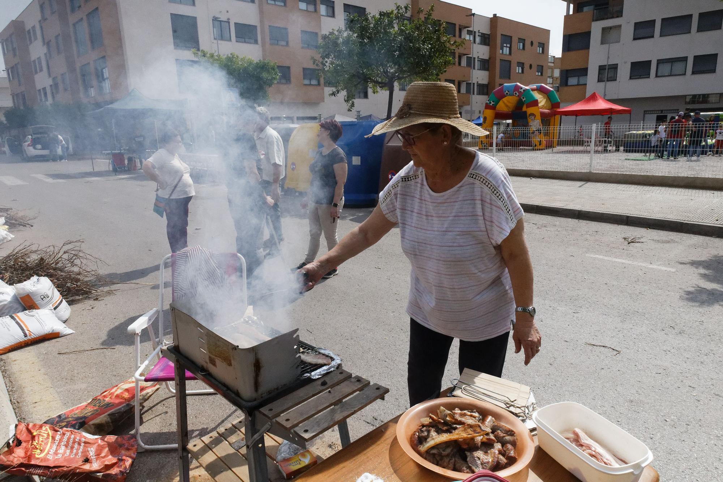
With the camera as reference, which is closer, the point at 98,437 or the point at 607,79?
the point at 98,437

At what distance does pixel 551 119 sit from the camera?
24703 millimetres

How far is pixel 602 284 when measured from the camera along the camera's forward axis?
195 inches

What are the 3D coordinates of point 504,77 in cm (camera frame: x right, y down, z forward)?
(1530, -1749, 4634)

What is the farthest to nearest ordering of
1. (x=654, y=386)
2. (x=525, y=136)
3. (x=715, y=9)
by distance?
(x=715, y=9), (x=525, y=136), (x=654, y=386)

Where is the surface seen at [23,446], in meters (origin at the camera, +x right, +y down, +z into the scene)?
(-1.68, 1.02, 2.14)

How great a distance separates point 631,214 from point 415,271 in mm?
7697

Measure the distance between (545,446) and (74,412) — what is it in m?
2.73

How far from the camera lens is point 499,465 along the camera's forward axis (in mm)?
1312

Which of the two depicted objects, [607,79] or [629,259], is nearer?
[629,259]

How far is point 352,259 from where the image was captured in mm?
6273

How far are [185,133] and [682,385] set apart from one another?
343 inches

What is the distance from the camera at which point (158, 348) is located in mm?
2926

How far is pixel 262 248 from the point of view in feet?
21.6

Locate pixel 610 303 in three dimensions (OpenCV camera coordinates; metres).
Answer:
(2.54, 0.64, 4.41)

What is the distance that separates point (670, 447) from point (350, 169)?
27.2 ft

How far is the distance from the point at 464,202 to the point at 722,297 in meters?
4.27

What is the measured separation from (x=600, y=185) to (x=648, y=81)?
24.6 metres

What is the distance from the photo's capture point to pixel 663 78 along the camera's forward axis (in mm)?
29594

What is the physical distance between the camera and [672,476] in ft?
7.36

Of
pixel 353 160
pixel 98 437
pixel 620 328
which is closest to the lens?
pixel 98 437

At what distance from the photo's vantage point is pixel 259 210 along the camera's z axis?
561cm

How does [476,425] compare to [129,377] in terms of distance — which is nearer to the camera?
[476,425]
